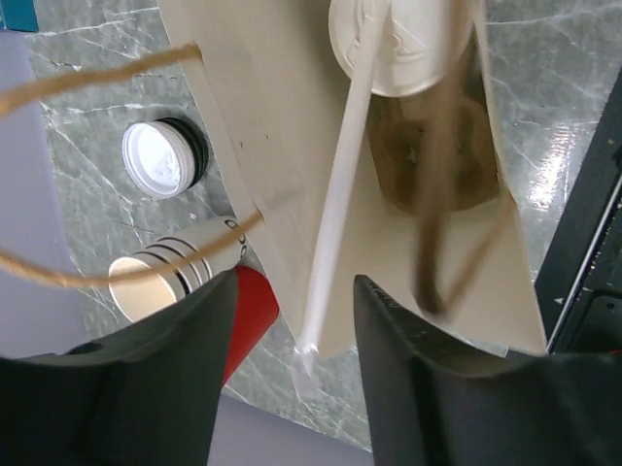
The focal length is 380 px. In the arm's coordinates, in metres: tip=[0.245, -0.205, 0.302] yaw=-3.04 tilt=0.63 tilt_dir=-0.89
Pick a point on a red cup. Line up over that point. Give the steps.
Red cup: at (258, 306)
Spot straight below the gripper: (404, 166)
Gap right in the image: about -0.171 m
Gap up in the image: about -0.196 m
Image right, in the arm's axes = (cos(yaw), sin(yaw)) = (cos(-3.04), sin(-3.04)) = (-0.995, -0.101)
Image up, in the arm's axes = (-sin(yaw), cos(yaw)) = (0.101, -0.995)
Move = gap right * image right + gap up * image up = -0.171 * (-0.995, -0.101) + (-0.196) * (0.101, -0.995) = (0.150, 0.212) m
Target = tip + move = (0.245, -0.205) + (0.150, 0.212) = (0.395, 0.007) m
Length of the move = sqrt(0.150^2 + 0.212^2) = 0.260 m
Lined up before moving (within 0.02 m)? 0.260 >= 0.02, so no
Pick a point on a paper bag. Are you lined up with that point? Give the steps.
Paper bag: at (268, 84)
Spot straight below the gripper: (404, 166)
Gap right in the image: about -0.051 m
Gap up in the image: about 0.073 m
Image right, in the arm's axes = (cos(yaw), sin(yaw)) = (cos(-3.04), sin(-3.04)) = (-0.995, -0.101)
Image up, in the arm's axes = (-sin(yaw), cos(yaw)) = (0.101, -0.995)
Move = gap right * image right + gap up * image up = -0.051 * (-0.995, -0.101) + 0.073 * (0.101, -0.995) = (0.058, -0.067) m
Target = tip + move = (0.245, -0.205) + (0.058, -0.067) = (0.303, -0.272) m
Length of the move = sqrt(0.058^2 + (-0.067)^2) = 0.089 m
Lined up (within 0.02 m)? 0.089 >= 0.02, so no
